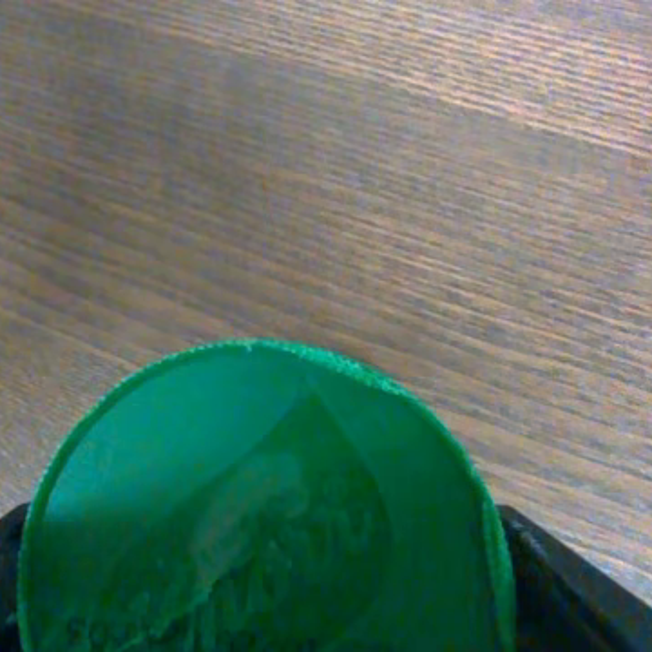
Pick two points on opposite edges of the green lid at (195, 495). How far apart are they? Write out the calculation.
Real span: about 5.9 cm
Edge pixels: (34, 496), (487, 494)
Span in pixels = sqrt((487 - 34)^2 + (496 - 494)^2) = 453 px
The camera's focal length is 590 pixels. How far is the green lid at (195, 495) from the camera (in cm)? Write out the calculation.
Distance = focal length * real span / span in pixels = 590 * 5.9 / 453 = 7.7 cm
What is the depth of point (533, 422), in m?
0.15
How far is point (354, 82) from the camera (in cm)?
17.9
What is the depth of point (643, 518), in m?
0.14
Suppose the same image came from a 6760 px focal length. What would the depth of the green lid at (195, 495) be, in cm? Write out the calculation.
Distance = focal length * real span / span in pixels = 6760 * 5.9 / 453 = 88.0 cm
